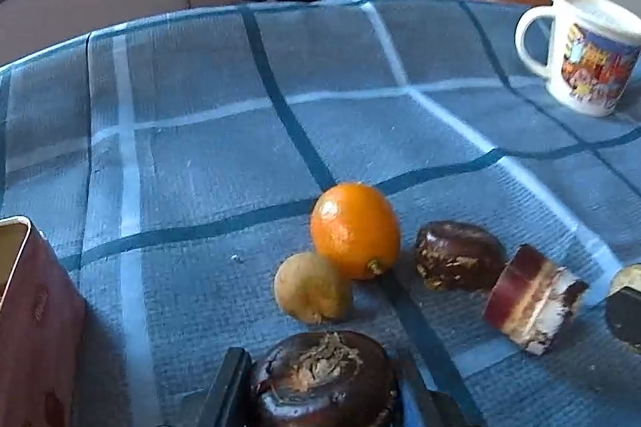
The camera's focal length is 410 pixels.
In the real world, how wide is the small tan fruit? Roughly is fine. Looks like 3 cm.
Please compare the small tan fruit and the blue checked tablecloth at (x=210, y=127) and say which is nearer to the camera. That's the small tan fruit.
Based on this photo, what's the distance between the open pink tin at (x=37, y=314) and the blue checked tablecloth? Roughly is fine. Looks like 17 cm.
